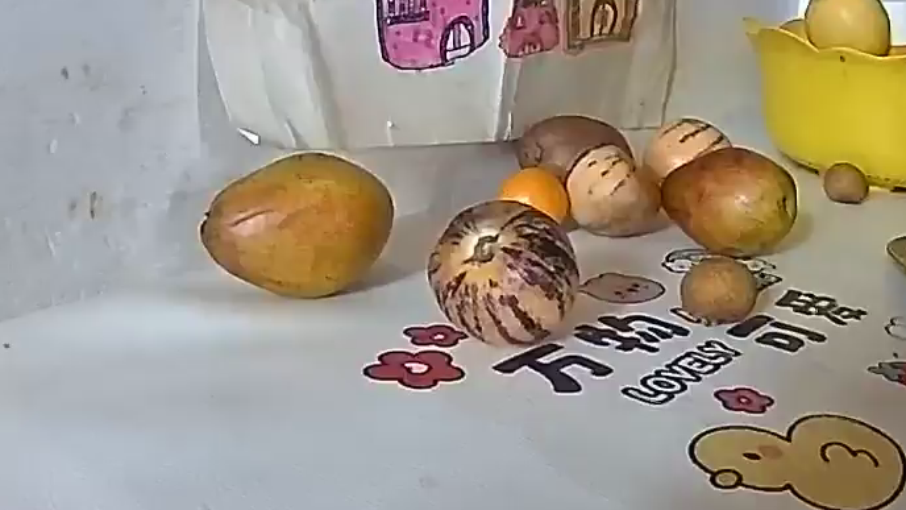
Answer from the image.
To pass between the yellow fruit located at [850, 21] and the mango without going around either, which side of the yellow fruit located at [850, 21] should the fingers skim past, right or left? Left
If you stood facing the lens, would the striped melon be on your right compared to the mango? No
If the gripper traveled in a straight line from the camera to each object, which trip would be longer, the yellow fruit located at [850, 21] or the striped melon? The yellow fruit
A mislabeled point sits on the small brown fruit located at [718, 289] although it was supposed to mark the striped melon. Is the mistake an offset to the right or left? Right
